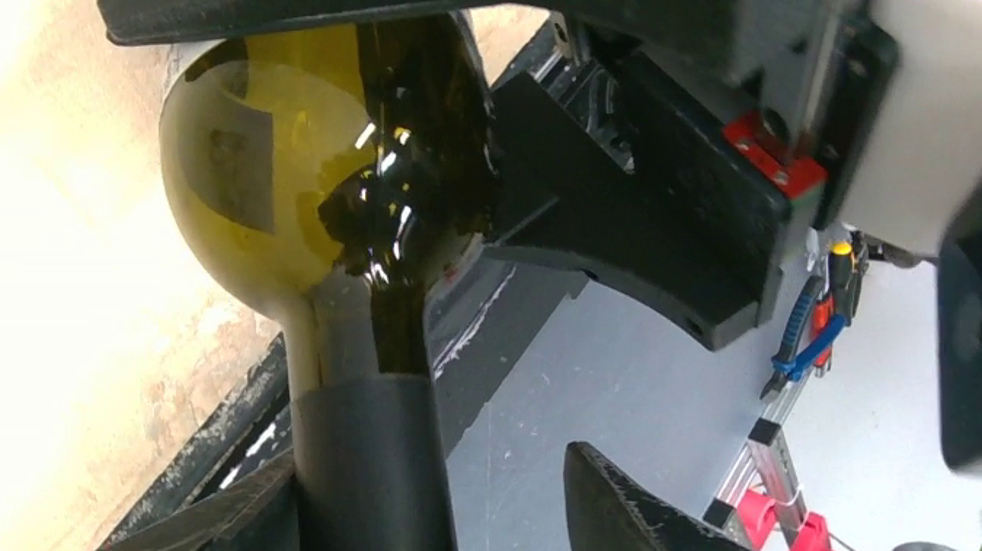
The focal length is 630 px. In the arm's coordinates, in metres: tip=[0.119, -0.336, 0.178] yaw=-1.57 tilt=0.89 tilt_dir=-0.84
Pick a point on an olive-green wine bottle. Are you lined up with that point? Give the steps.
Olive-green wine bottle: at (329, 147)
Spot straight below the gripper: (192, 318)
Error right in the picture: about -0.029 m (as if seen from straight overhead; perspective puts the point's pixel right of the landing spot)
Error up in the picture: about 0.068 m
Picture right, in the arm's axes = (cos(yaw), sin(yaw)) = (cos(-1.57), sin(-1.57)) = (0.001, -1.000)
Picture up, in the arm's axes = (-sin(yaw), cos(yaw)) = (1.000, 0.001)
Move = error right * picture right + error up * picture up = -0.029 * (0.001, -1.000) + 0.068 * (1.000, 0.001) = (0.068, 0.029) m
Target = tip + move = (0.119, -0.336) + (0.068, 0.029) = (0.187, -0.307) m
Length of the move = sqrt(0.068^2 + 0.029^2) = 0.074 m
Lined up (within 0.02 m)? 0.074 >= 0.02, so no
